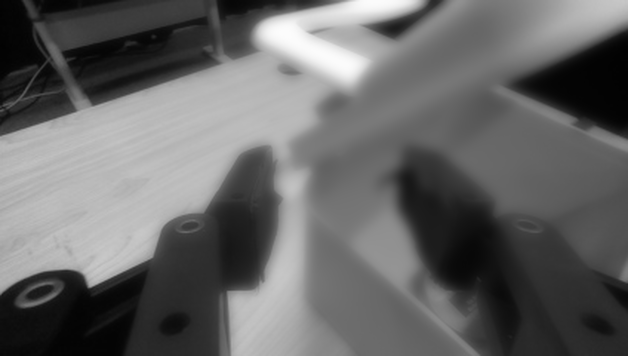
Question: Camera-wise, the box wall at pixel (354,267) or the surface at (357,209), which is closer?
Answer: The closer one is the box wall at pixel (354,267).

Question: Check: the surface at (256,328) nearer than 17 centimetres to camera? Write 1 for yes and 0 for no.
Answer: 0

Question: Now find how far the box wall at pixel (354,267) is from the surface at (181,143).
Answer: About 31.0 centimetres apart.

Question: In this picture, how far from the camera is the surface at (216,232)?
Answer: 7.0 centimetres or so.

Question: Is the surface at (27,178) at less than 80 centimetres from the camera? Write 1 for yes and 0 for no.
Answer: 1

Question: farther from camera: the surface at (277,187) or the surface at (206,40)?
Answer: I think the surface at (206,40).

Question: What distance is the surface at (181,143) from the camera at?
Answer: Maybe 40.6 centimetres.

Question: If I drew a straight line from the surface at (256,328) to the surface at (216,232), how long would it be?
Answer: About 21.8 centimetres apart.

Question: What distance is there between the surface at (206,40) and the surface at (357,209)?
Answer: 204.6 centimetres or so.

